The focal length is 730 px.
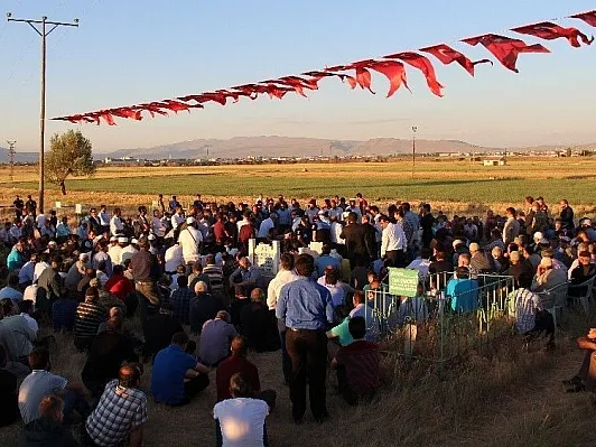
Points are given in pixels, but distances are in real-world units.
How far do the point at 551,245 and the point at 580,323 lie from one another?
106 inches

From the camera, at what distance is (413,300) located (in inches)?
395

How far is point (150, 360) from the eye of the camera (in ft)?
32.0

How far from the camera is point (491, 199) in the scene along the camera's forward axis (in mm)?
45581

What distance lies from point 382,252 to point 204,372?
7.05 meters

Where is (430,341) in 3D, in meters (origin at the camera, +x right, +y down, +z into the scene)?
(1.60, 1.42, 8.84)

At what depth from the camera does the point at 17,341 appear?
8.73 m

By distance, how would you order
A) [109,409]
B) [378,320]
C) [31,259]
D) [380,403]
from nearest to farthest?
[109,409] < [380,403] < [378,320] < [31,259]

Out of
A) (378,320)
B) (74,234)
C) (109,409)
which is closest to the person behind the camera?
(109,409)

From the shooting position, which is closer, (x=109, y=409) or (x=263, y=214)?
(x=109, y=409)

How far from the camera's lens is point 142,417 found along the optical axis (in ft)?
21.7

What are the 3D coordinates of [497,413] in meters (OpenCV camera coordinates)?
(2.12, 2.02, 7.78)

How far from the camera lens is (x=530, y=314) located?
943cm

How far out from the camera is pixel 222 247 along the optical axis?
637 inches

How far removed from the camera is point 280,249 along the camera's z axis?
13.6m

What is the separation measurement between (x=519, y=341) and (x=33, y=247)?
1037 cm

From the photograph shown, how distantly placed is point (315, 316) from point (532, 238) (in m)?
10.8

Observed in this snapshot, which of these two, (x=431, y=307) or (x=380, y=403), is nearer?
(x=380, y=403)

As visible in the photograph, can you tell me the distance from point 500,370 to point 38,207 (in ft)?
93.2

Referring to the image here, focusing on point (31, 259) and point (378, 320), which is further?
point (31, 259)

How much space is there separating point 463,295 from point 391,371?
77.3 inches

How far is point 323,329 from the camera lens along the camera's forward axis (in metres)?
7.46

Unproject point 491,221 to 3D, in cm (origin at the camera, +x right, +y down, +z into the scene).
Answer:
(499, -6, 1894)
